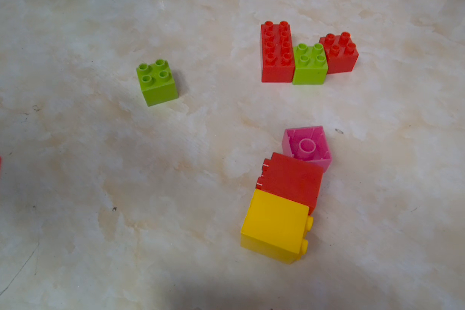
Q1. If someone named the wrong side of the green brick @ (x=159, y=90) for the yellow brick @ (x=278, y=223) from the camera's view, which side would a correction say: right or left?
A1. right

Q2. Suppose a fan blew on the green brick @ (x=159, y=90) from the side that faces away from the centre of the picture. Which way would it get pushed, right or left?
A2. right

